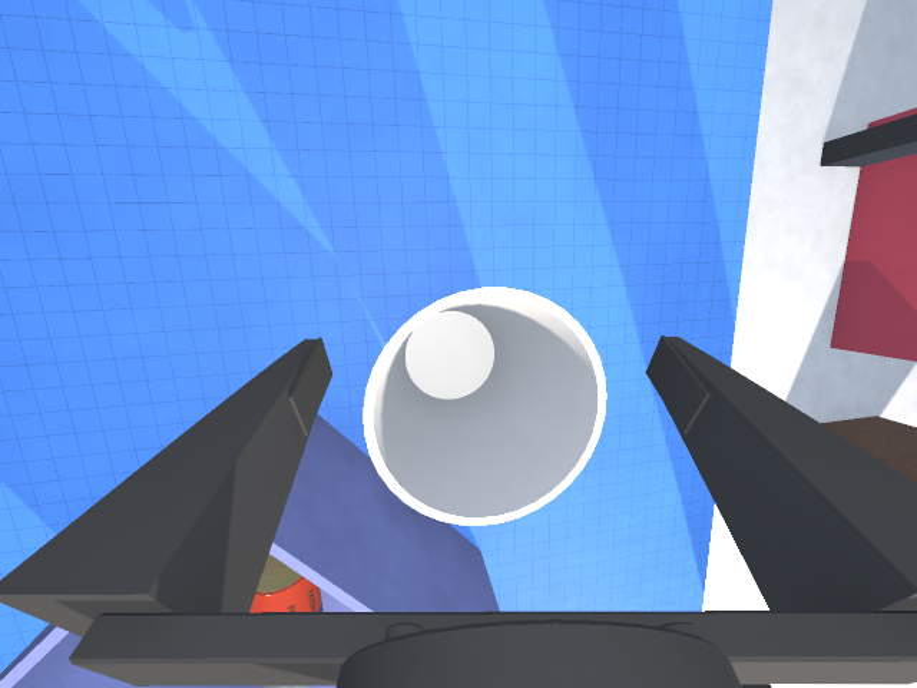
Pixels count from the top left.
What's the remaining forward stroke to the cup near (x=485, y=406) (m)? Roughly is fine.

About 0.03 m.

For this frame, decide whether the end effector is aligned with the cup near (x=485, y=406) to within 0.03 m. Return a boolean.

False

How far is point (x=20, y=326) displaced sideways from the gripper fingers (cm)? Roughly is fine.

Left: 21 cm.

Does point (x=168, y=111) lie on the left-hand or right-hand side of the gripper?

Left.

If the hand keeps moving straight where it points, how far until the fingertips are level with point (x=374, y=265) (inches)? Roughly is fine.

About 3 in.

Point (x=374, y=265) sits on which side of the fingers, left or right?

Left.

